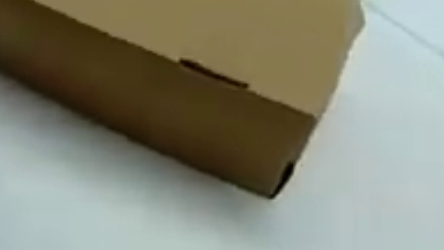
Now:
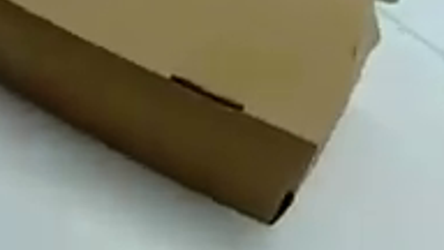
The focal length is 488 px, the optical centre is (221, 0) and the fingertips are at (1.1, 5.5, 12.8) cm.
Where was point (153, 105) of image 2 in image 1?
[160, 89]
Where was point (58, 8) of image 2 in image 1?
[69, 2]
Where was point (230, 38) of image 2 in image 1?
[230, 25]
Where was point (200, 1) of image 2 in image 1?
out of view
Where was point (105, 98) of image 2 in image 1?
[112, 85]
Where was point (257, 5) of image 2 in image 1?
out of view
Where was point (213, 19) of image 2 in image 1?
[214, 9]
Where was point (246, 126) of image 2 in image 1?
[251, 104]
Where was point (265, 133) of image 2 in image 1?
[269, 110]
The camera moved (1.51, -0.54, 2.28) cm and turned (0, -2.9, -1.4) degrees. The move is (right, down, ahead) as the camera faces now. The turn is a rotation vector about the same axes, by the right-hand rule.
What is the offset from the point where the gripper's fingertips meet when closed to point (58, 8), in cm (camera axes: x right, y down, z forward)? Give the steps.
In image 1: (69, 2)
Lens distortion: small
Without the rotation = (69, 2) rotated by (0, 2.9, 1.4) degrees = (96, -1)
Disparity in x = 96 − 58 = 38 px
Pixels from centre = 96 − 221 = -125 px
Depth = (focal length × move right − pixels from centre × move ahead) / disparity = (488 × 1.51 − (-125) × 2.28) / 38 = (736.88 − (-285)) / 38 = 1021.88 / 38 = 26.9 cm
Right of the camera ≈ -9.3 cm
Down from the camera ≈ 0.4 cm
Offset = (right, down, depth) − fingertips = (-9.3, 0.4, 26.9) − (1.1, 5.5, 12.8) = (-10.4, -5.1, 14.1) cm
Would closing now pinch that exact spot? no
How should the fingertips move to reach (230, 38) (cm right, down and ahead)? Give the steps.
In image 1: (230, 25)
Lens distortion: small
Without the rotation = (230, 25) rotated by (0, 2.9, 1.4) degrees = (254, 26)
Disparity in x = 254 − 230 = 24 px
Pixels from centre = 254 − 221 = 33 px
Depth = (focal length × move right − pixels from centre × move ahead) / disparity = (488 × 1.51 − 33 × 2.28) / 24 = (736.88 − 75.24) / 24 = 661.64 / 24 = 27.6 cm
Right of the camera = (x − centre x) × depth / focal length = (230 − 221) × 27.6 / 488 = 0.5 cm
Down from the camera = (y − centre y) × depth / focal length = (38 − 0) × 27.6 / 488 = 2.1 cm
Offset = (right, down, depth) − fingertips = (0.5, 2.1, 27.6) − (1.1, 5.5, 12.8) = (-0.6, -3.4, 14.8) cm
Would closing now pinch that exact spot? no
